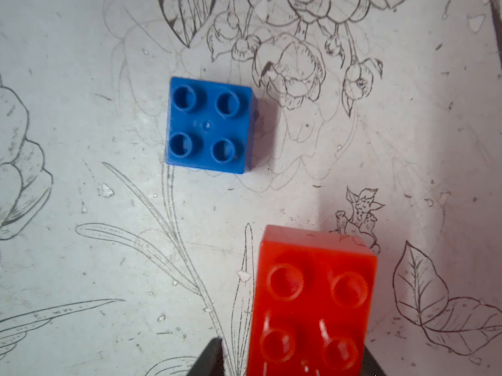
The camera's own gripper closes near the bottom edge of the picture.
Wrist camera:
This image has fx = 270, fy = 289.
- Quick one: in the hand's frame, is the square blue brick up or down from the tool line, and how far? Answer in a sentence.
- In the gripper frame, the vertical correction needed to align with the square blue brick is 7.1 cm up.
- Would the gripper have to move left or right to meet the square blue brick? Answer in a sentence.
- From the hand's current position, the square blue brick is to the left.
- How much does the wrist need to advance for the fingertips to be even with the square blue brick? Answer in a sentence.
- The forward offset of the square blue brick from the gripper's fingertips along the approach axis is 4.4 cm.
